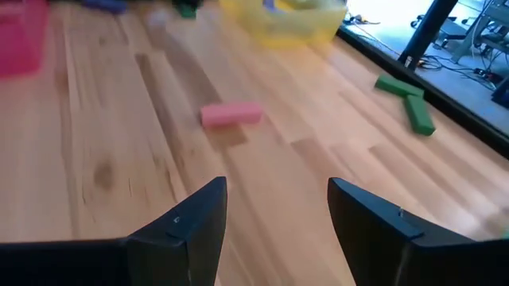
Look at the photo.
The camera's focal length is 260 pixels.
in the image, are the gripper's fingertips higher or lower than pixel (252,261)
The gripper's fingertips are higher in the image.

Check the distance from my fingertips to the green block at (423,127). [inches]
That's about 13.1 inches.

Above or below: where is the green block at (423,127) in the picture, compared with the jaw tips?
The green block at (423,127) appears above the jaw tips in the picture.

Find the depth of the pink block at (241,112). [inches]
Depth: 12.5 inches.

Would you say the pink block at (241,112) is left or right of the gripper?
The answer is left.

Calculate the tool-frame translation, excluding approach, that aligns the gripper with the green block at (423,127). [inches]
You'd move 8.6 inches right and 1.9 inches down.

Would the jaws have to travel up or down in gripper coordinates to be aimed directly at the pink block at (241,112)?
You'd move down.

